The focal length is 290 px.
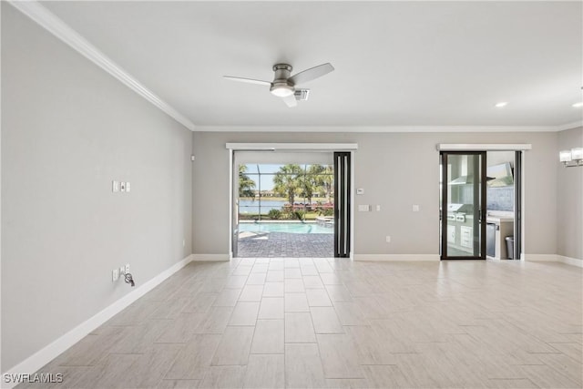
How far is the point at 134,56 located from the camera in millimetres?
2785

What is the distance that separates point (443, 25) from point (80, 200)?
337cm

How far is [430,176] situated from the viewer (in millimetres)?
5668

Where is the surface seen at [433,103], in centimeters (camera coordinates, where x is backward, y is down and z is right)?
(-420, -133, 206)

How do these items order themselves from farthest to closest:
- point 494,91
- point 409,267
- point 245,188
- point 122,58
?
point 245,188 → point 409,267 → point 494,91 → point 122,58

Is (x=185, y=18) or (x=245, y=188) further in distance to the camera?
(x=245, y=188)

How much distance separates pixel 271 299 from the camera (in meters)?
3.56

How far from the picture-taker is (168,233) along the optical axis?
4492mm

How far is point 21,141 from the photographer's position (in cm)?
198

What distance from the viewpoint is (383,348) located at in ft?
7.95

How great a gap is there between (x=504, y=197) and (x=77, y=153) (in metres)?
8.37

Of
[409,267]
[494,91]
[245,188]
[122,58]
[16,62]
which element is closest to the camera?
[16,62]

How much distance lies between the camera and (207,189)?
18.5ft

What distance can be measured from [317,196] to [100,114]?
1102 centimetres

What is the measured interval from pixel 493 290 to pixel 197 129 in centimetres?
549

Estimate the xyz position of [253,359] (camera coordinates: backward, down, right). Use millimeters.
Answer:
(-2262, 1291, -296)

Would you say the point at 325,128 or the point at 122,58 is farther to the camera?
the point at 325,128

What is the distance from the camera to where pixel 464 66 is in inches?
118

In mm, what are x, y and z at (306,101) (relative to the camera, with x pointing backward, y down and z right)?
(-4156, -1337, 216)

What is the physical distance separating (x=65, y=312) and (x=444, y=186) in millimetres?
6035

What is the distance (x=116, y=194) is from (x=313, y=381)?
2662mm

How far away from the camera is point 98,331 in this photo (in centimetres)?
271

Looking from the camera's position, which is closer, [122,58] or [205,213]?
[122,58]
